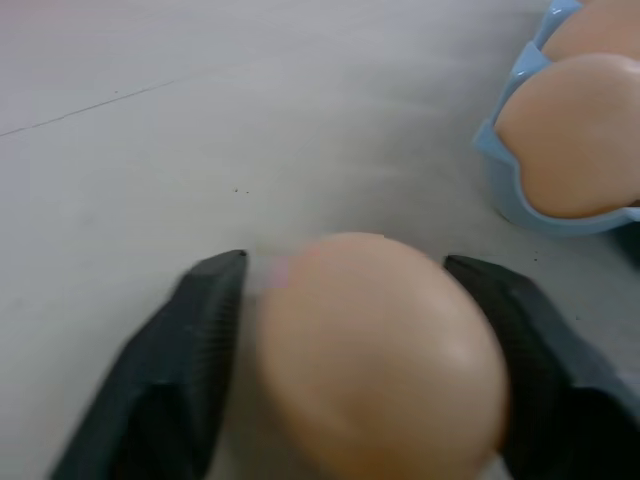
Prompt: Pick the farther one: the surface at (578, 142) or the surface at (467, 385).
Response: The surface at (578, 142).

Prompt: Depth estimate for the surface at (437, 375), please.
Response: About 6.0 cm.

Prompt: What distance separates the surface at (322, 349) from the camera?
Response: About 6.4 cm.

